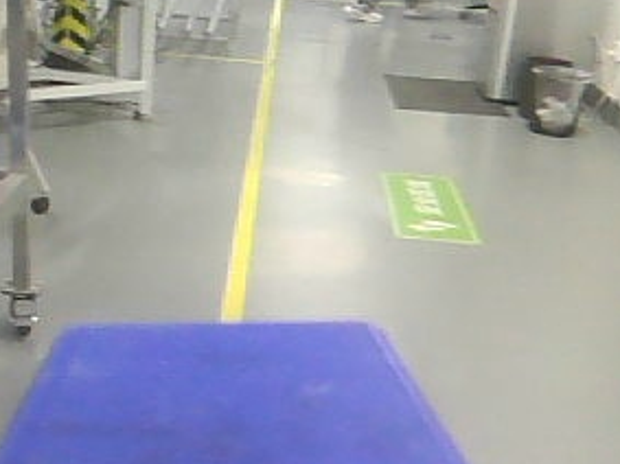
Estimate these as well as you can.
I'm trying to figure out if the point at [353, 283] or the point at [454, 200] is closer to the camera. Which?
the point at [353, 283]
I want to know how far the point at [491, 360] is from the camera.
2.55 m
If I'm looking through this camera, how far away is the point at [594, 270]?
3.17 m
